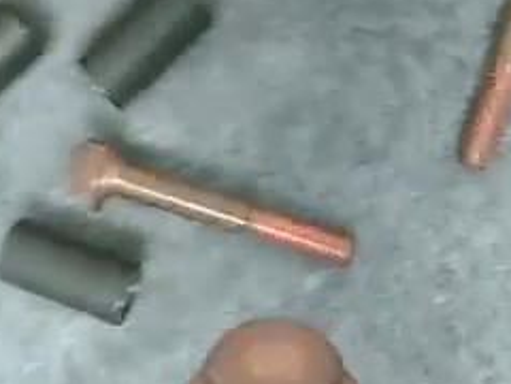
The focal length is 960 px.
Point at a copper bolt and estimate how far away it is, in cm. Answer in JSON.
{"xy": [101, 176], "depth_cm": 24.2}
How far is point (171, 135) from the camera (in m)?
0.26
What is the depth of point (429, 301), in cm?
26.0
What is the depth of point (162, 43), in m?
0.24
